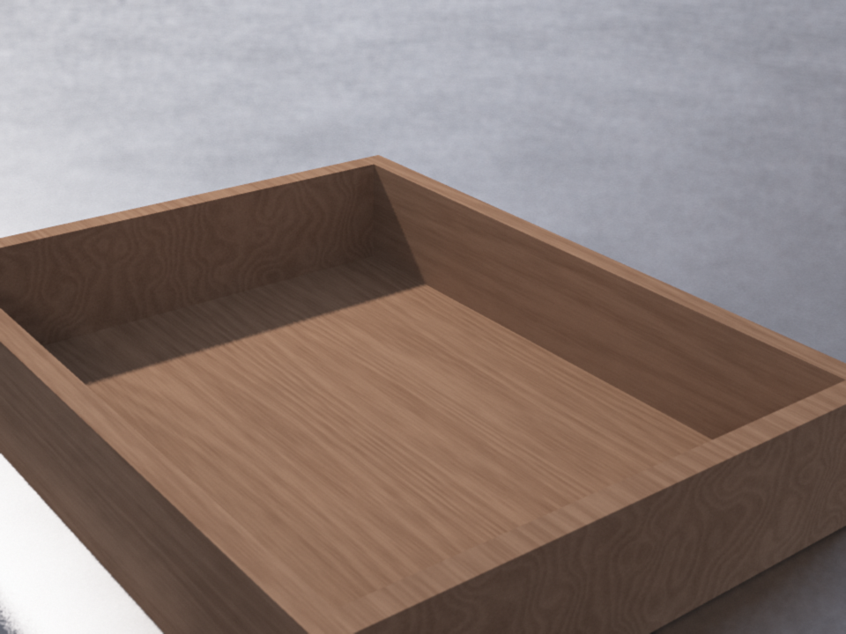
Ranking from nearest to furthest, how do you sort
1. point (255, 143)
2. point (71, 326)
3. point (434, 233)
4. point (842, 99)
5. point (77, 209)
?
point (71, 326) → point (434, 233) → point (77, 209) → point (255, 143) → point (842, 99)

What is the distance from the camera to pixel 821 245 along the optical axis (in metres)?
0.459

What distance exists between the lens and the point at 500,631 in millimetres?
234

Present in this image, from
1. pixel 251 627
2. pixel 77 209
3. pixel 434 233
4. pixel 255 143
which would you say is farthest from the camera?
pixel 255 143

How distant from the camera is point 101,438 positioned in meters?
0.263

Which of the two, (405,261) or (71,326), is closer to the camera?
(71,326)

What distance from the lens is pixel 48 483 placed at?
0.977ft

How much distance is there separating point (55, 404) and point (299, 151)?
0.276 m

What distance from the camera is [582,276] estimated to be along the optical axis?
353 millimetres

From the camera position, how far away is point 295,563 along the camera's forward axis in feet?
0.915

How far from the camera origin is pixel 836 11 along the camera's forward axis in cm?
80.8

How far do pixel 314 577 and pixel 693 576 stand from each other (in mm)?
78

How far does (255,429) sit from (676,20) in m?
0.528

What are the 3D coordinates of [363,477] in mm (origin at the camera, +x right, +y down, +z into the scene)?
(-14, 38, 310)

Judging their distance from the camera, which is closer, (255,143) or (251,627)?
(251,627)

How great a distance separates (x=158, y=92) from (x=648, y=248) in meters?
0.271

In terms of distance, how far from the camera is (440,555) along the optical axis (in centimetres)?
28.3

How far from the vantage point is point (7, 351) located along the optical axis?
29.8 cm

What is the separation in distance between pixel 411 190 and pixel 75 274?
105 mm

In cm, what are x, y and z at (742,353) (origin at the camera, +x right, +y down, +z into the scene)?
(7.6, 0.9, 31.4)

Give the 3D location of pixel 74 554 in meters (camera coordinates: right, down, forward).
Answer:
(-0.076, 0.052, 0.286)

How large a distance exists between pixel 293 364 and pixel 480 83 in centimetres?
31.5
